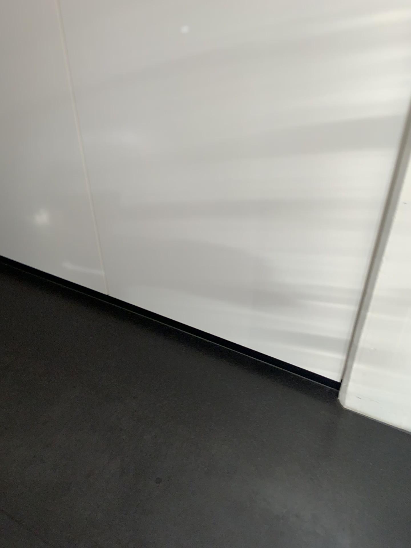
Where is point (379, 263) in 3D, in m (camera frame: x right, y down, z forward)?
(0.51, -0.03, 1.35)

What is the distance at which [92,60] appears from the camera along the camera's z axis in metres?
1.50

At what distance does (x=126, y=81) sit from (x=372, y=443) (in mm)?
1490

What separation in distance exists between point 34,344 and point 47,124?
934 mm

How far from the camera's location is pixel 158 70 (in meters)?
1.40

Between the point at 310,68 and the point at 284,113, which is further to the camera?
the point at 284,113

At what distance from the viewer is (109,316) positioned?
2.16m

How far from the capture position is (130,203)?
1769 mm

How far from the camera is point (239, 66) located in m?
1.27

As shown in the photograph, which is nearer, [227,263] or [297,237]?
[297,237]

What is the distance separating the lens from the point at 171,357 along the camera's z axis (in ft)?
6.37

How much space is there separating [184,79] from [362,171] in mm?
597

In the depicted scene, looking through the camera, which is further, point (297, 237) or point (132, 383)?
point (132, 383)

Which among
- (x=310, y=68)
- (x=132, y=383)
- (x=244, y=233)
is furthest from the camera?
(x=132, y=383)

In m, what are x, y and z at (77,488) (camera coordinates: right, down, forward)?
(-0.42, 0.70, 1.47)

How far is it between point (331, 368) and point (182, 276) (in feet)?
2.24

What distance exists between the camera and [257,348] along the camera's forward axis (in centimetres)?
187

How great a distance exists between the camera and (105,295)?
217 cm

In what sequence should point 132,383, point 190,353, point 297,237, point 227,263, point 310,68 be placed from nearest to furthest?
point 310,68 < point 297,237 < point 227,263 < point 132,383 < point 190,353

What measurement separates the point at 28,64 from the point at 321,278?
1295 millimetres

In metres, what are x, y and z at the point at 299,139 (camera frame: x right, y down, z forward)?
(0.27, -0.38, 1.30)

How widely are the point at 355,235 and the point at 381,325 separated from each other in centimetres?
31

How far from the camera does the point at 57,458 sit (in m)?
1.56
